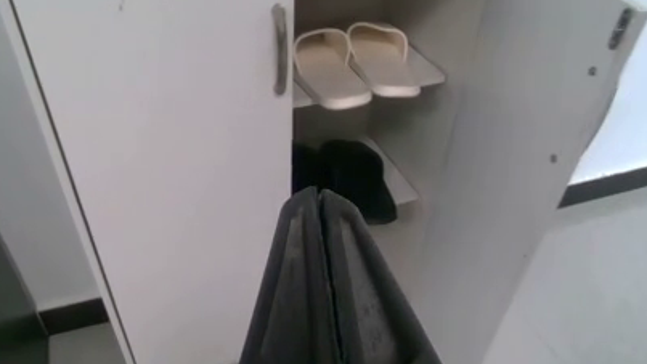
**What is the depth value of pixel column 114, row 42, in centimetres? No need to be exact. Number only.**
49

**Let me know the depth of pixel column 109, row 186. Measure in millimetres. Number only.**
569

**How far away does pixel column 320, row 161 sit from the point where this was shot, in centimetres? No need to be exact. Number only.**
90

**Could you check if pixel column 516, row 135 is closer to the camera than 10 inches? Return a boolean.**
False

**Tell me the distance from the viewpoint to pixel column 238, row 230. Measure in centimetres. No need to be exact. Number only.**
68

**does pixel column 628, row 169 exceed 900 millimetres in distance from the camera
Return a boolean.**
True

